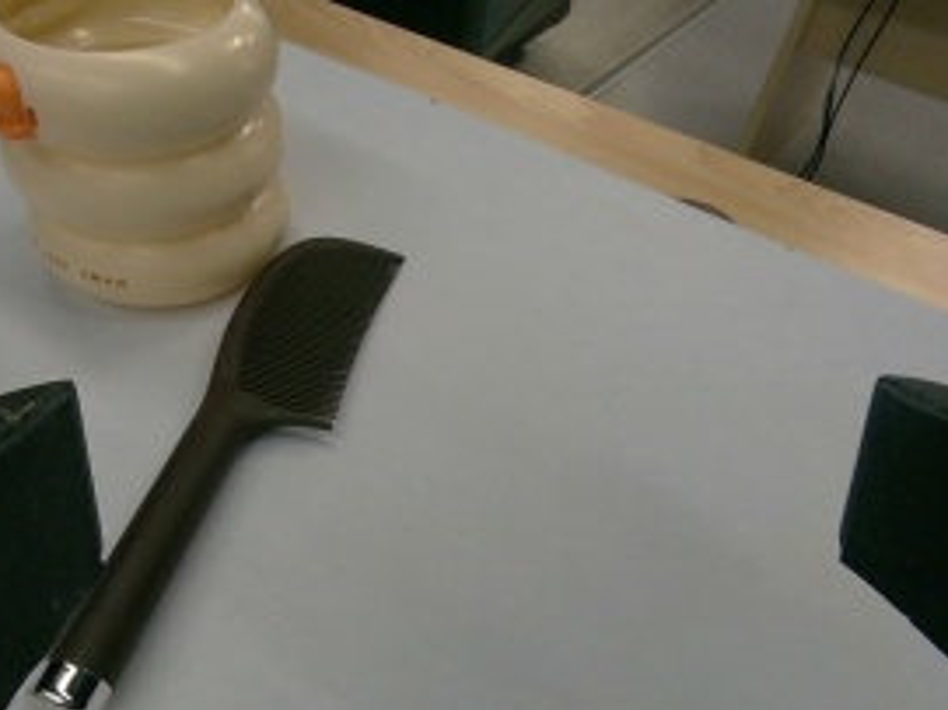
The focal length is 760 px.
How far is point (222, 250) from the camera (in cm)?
29.7
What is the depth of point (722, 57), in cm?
208.1
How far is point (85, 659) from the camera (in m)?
0.202
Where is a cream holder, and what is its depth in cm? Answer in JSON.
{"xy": [124, 82], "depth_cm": 23.7}
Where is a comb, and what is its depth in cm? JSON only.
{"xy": [306, 309], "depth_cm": 30.7}
